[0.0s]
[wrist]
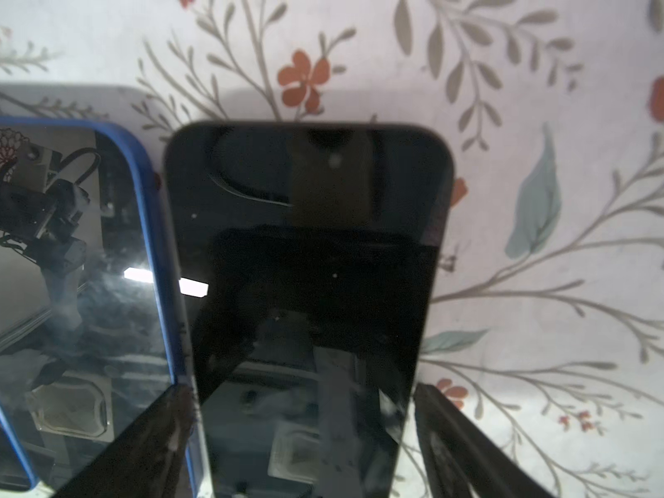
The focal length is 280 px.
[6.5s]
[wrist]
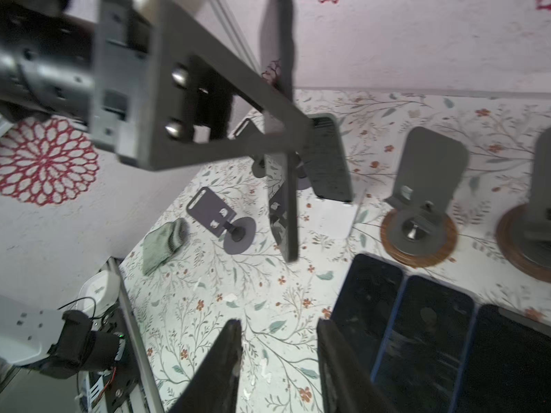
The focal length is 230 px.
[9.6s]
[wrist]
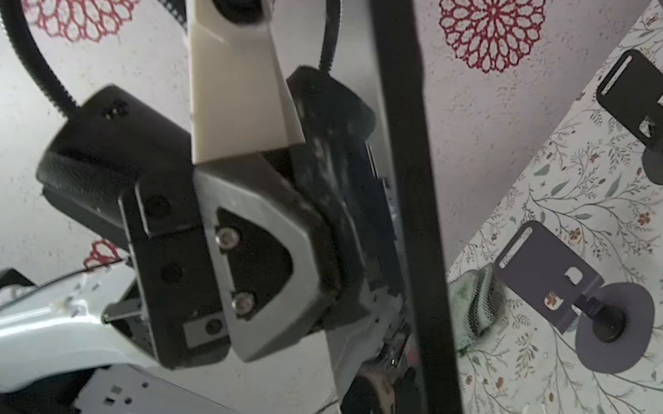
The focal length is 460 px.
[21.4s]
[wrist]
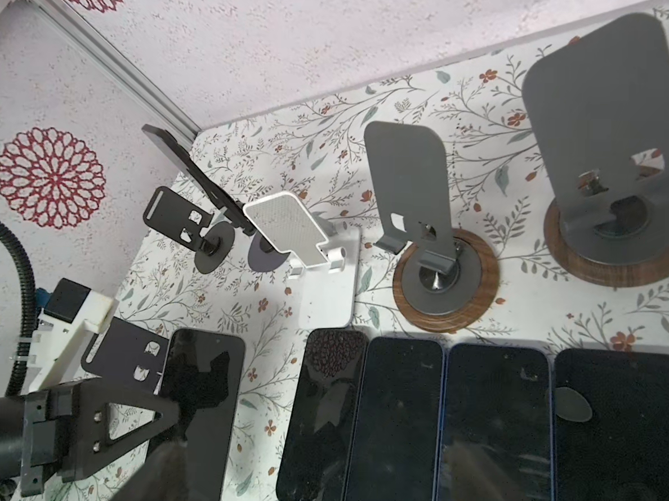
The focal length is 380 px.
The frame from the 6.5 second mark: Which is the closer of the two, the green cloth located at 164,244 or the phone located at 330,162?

The phone.

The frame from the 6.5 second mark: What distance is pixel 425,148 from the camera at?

Around 240 mm.

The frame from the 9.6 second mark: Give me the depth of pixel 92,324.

Around 348 mm.

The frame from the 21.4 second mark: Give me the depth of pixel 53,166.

Around 665 mm.

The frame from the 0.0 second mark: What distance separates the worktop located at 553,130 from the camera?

Around 75 mm.

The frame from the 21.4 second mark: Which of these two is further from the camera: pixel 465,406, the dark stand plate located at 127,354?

The dark stand plate located at 127,354.

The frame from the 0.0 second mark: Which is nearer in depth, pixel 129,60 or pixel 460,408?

Pixel 129,60.

